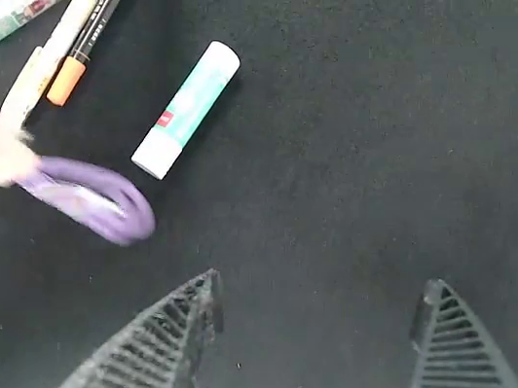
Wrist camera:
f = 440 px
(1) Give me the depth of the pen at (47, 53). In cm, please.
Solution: About 23.9cm
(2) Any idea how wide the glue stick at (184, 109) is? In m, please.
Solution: About 0.019m
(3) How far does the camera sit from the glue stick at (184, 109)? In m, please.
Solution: About 0.233m
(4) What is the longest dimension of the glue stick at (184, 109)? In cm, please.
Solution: About 8.4cm
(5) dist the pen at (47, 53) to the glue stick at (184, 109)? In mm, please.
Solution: About 81mm
